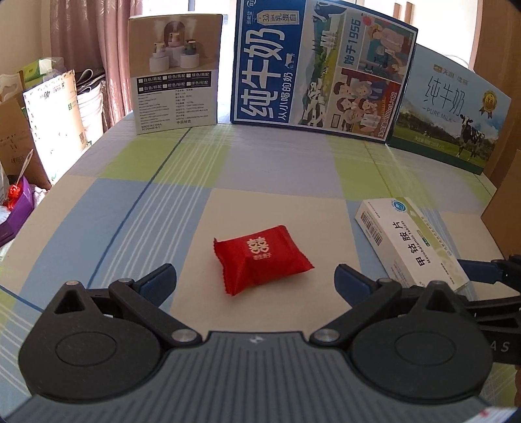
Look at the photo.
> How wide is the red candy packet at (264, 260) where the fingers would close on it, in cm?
about 3.7 centimetres
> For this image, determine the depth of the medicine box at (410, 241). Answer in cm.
about 17.5 centimetres
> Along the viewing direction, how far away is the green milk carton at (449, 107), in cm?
about 30.5 centimetres
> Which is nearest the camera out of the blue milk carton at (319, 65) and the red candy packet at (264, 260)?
the red candy packet
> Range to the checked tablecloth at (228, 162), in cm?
about 29.1 centimetres
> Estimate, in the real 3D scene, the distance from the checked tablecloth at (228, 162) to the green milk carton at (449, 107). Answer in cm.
about 40.1 centimetres
